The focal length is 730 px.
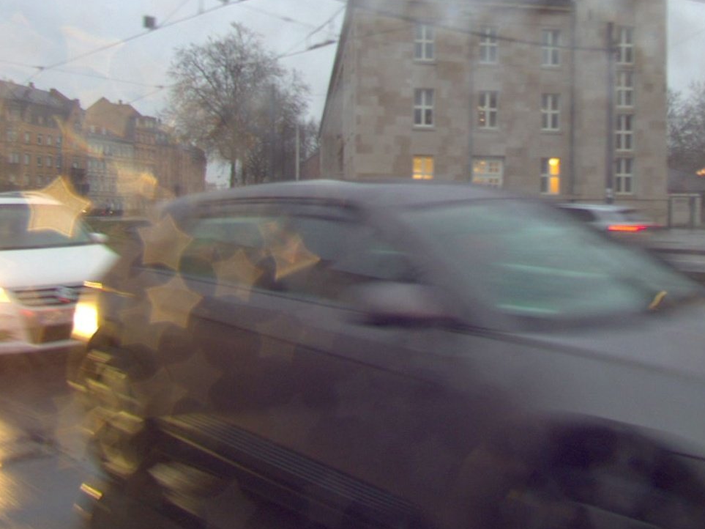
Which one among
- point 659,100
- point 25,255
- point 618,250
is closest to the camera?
point 618,250

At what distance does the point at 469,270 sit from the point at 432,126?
132ft

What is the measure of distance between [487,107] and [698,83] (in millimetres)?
34614

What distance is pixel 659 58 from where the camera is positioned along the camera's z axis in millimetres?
37856

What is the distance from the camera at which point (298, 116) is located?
6698 centimetres

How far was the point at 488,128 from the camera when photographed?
39.2 metres

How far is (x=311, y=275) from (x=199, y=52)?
65343mm

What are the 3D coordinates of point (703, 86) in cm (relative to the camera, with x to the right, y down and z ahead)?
(3197, -1564, 6227)

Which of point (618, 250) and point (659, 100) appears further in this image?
point (659, 100)

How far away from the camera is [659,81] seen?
37.9 m

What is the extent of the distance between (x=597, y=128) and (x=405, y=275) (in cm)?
3687

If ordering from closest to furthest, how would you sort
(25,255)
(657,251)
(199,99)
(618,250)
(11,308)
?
(657,251)
(618,250)
(11,308)
(25,255)
(199,99)

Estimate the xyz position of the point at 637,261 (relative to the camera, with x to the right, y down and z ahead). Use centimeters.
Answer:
(139, -1, 345)

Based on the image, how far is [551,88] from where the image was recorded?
3901cm

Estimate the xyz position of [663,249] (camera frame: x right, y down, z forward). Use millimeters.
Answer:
(1448, -61, 3265)

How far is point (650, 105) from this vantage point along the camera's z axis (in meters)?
38.0

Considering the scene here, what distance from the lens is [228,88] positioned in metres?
67.0

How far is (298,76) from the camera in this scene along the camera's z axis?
218ft

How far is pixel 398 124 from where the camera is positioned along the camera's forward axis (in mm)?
38579

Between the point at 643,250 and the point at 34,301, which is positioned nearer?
the point at 643,250

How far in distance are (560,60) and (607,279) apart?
3844 cm

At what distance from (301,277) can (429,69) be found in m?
35.9

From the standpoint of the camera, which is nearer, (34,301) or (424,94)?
(34,301)
